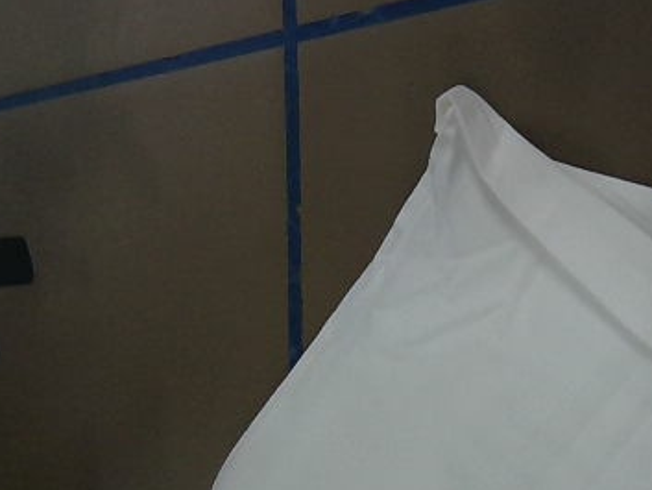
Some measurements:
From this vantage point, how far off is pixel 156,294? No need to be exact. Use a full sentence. Seen from the camera, pixel 156,294 lies at a depth of 0.56 meters.
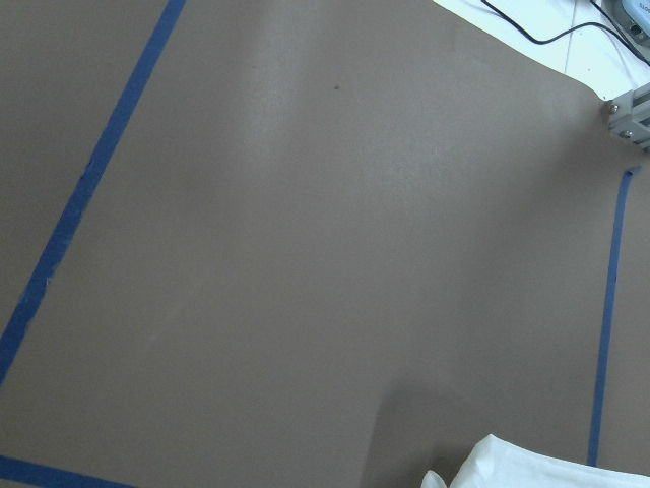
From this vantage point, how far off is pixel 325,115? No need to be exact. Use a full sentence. Seen from the camera, pixel 325,115 lies at a depth of 0.33 meters.
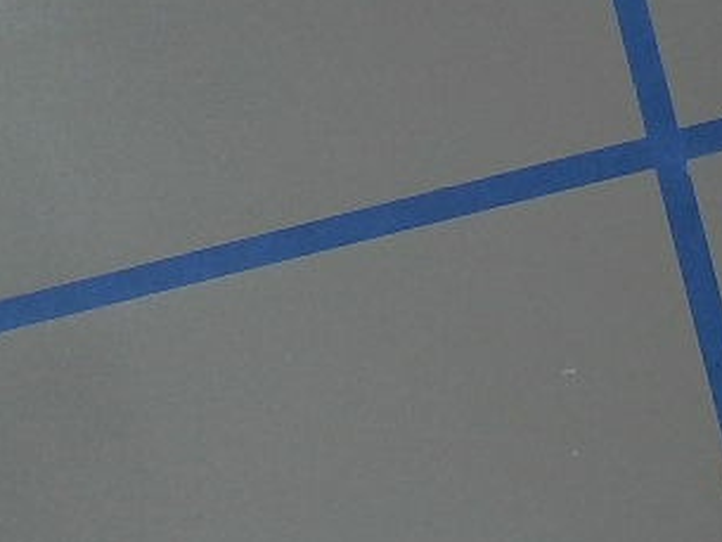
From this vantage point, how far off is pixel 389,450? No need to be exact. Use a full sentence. Seen from the camera, pixel 389,450 lies at a depth of 0.34 meters.
